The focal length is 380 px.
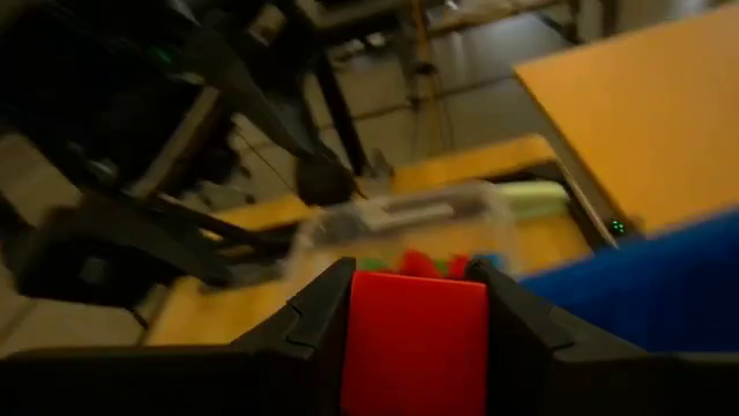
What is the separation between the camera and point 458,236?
1.960ft

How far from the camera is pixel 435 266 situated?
49.1cm

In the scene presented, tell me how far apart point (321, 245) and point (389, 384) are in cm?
44.3

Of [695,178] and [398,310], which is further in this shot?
[695,178]

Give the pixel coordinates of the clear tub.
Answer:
(449, 220)

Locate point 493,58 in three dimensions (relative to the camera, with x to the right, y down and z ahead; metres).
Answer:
(0.903, -1.142, 2.801)

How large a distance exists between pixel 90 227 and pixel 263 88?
0.106 m

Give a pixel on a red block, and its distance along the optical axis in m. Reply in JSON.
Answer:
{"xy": [417, 327], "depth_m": 0.080}

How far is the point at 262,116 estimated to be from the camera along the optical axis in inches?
7.07

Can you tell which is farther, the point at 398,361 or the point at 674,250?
the point at 674,250

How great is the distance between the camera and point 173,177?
0.651 ft

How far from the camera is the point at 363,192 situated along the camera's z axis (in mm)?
756

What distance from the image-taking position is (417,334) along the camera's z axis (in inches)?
3.12

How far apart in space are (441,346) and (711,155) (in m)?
0.718

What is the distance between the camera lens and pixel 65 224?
6.68 inches

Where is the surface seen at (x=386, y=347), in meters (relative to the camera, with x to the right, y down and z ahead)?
(0.003, 0.029, 0.079)

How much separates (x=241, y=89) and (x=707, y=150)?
0.713 m

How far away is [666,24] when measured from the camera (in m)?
0.929

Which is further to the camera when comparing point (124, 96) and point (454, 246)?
point (454, 246)
